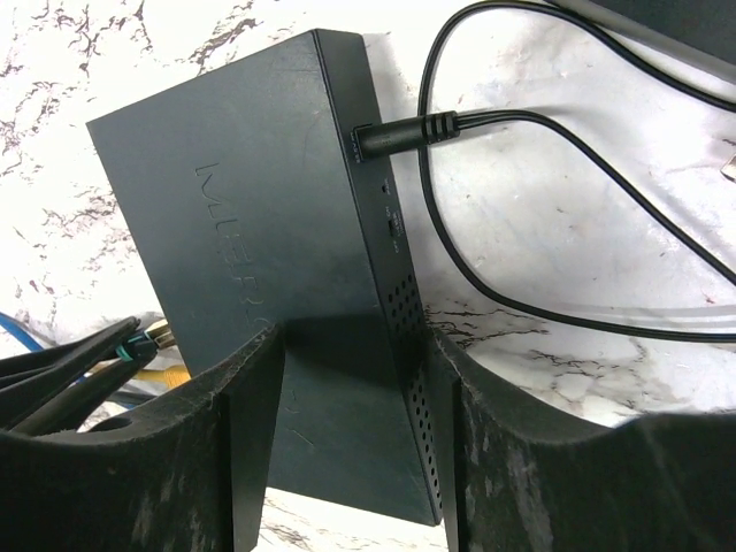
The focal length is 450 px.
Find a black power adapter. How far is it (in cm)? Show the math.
Pixel: (261, 223)
Opposite edges: (219, 69), (404, 518)
Apparent size = √((404 − 219)² + (518 − 69)²) = 486 px
Real size ≈ 15.1 cm
Distance from the camera = focal length × real size ÷ apparent size = 450 × 15.1 ÷ 486 = 14.0 cm
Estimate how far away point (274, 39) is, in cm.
13.9
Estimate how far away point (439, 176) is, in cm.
13.2
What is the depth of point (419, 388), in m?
0.14
